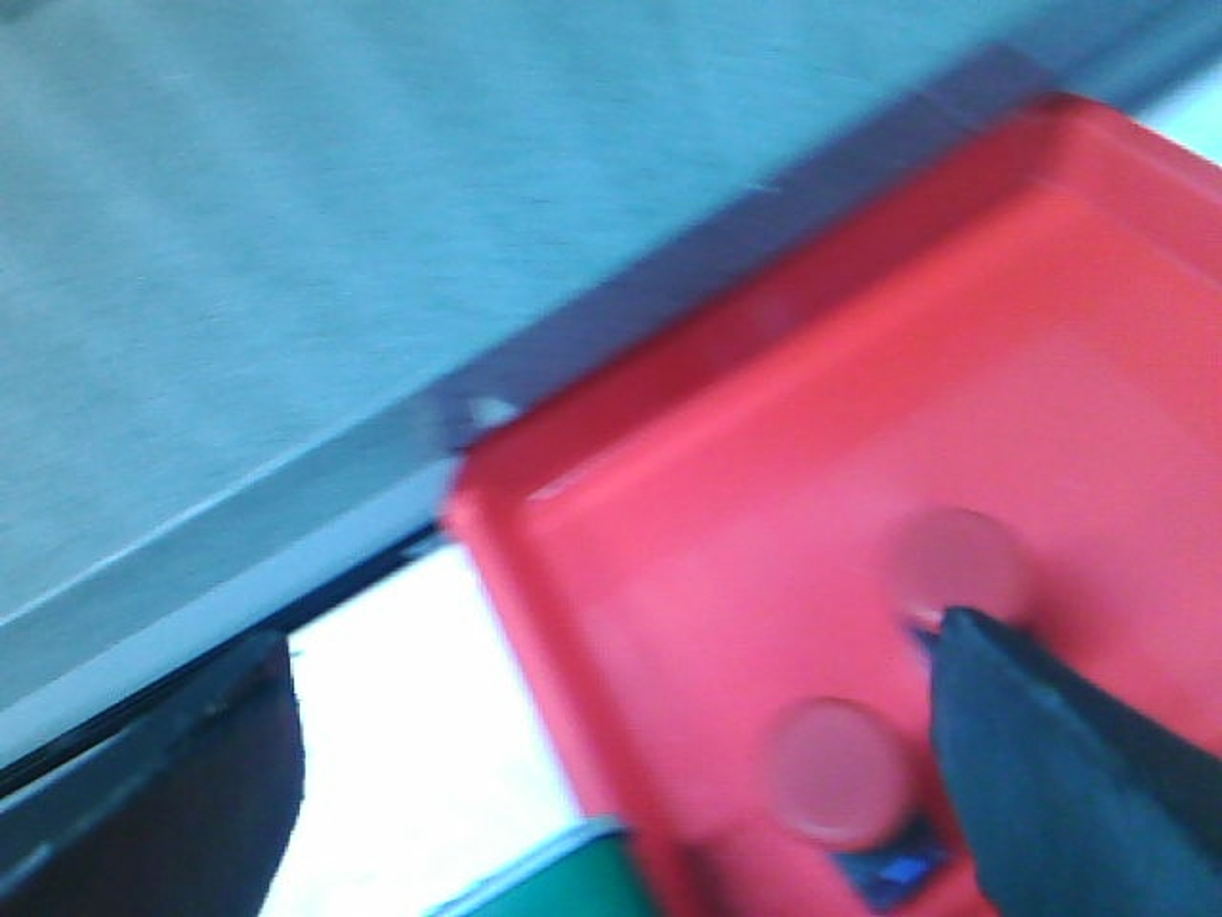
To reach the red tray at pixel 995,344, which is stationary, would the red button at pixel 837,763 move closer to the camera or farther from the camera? farther
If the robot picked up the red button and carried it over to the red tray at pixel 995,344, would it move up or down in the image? up
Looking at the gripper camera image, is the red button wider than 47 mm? no
